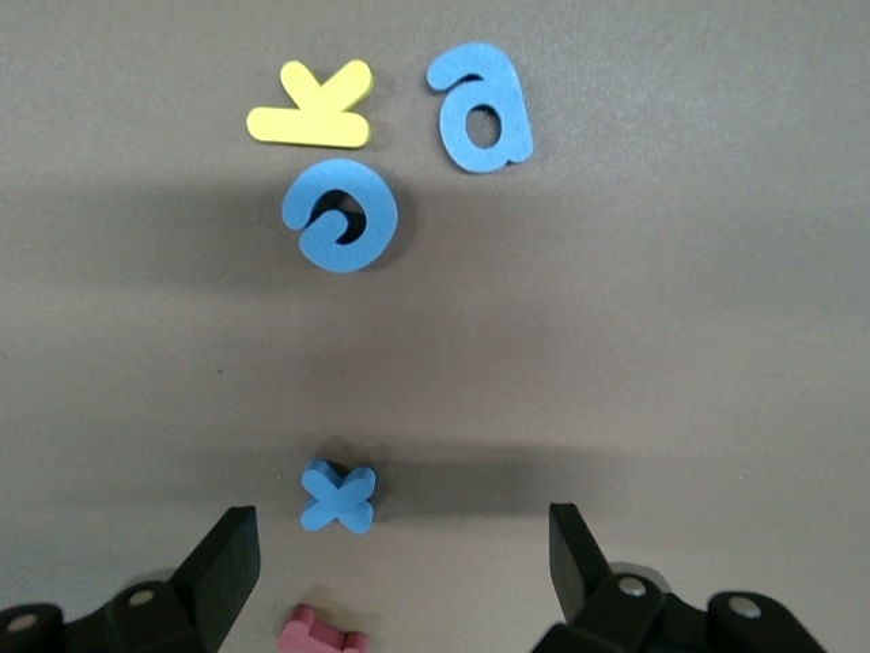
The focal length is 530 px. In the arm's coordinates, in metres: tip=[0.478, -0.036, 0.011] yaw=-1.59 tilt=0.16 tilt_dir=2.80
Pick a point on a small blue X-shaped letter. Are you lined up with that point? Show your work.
Small blue X-shaped letter: pixel (336, 495)
Going straight down, the gripper lands at: (409, 486)
Gap right in the picture ≈ -0.023 m
Gap up in the picture ≈ 0.001 m
Picture right, in the arm's axes = (cos(yaw), sin(yaw)) = (cos(-1.59), sin(-1.59)) = (-0.019, -1.000)
Picture up, in the arm's axes = (-sin(yaw), cos(yaw)) = (1.000, -0.019)
Move = gap right * picture right + gap up * picture up = -0.023 * (-0.019, -1.000) + 0.001 * (1.000, -0.019) = (0.001, 0.023) m
New position = tip + move = (0.478, -0.036) + (0.001, 0.023) = (0.479, -0.013) m
Length of the move = sqrt(0.001^2 + 0.023^2) = 0.023 m
Lined up (within 0.02 m)? 0.023 >= 0.02, so no
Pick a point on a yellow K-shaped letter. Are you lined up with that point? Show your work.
Yellow K-shaped letter: pixel (313, 108)
Going straight down, the gripper lands at: (409, 486)
Gap right in the picture ≈ -0.022 m
Gap up in the picture ≈ 0.122 m
Picture right, in the arm's axes = (cos(yaw), sin(yaw)) = (cos(-1.59), sin(-1.59)) = (-0.019, -1.000)
Picture up, in the arm's axes = (-sin(yaw), cos(yaw)) = (1.000, -0.019)
Move = gap right * picture right + gap up * picture up = -0.022 * (-0.019, -1.000) + 0.122 * (1.000, -0.019) = (0.122, 0.020) m
New position = tip + move = (0.478, -0.036) + (0.122, 0.020) = (0.600, -0.016) m
Length of the move = sqrt(0.122^2 + 0.020^2) = 0.124 m
Lined up (within 0.02 m)? 0.124 >= 0.02, so no
